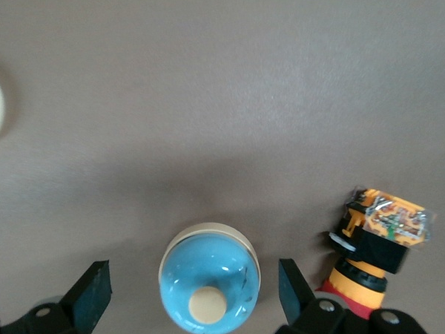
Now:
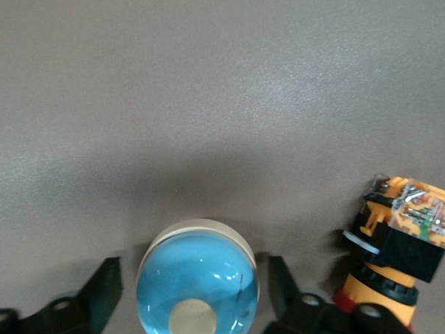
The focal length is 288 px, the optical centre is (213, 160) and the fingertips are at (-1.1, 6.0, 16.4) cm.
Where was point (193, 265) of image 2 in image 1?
[206, 260]
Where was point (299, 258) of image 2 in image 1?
[293, 255]
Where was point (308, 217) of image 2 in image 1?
[300, 221]
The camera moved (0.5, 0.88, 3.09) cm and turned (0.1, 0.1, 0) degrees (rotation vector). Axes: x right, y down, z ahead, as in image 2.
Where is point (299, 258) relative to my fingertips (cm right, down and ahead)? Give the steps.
Same point in image 1: (293, 255)
Lens distortion: small
Corrected for the turn = (293, 255) rotated by (-0.1, -0.1, 0) degrees = (293, 256)
Shift in x = 293 − 299 = -6 px, too small to triangulate
Depth by eye ≈ 15.0 cm
Right of the camera = (x − centre x) × depth / focal length = (299 − 213) × 15.0 / 288 = 4.5 cm
Down from the camera = (y − centre y) × depth / focal length = (258 − 160) × 15.0 / 288 = 5.1 cm
From the fingertips = (right, down, depth) − fingertips = (4.5, 5.1, 15.0) − (-1.1, 6.0, 16.4) = (5.6, -0.9, -1.4) cm
Between the fingers? no
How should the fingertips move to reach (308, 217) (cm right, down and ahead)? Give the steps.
Same point in image 1: (300, 221)
Lens distortion: small
Corrected for the turn = (300, 221) rotated by (-0.1, -0.1, 0) degrees = (299, 221)
Shift in x = 299 − 308 = -9 px, too small to triangulate
Depth by eye ≈ 14.8 cm
Right of the camera = (x − centre x) × depth / focal length = (308 − 213) × 14.8 / 288 = 4.9 cm
Down from the camera = (y − centre y) × depth / focal length = (217 − 160) × 14.8 / 288 = 2.9 cm
From the fingertips = (right, down, depth) − fingertips = (4.9, 2.9, 14.8) − (-1.1, 6.0, 16.4) = (6.0, -3.1, -1.6) cm
Between the fingers? no
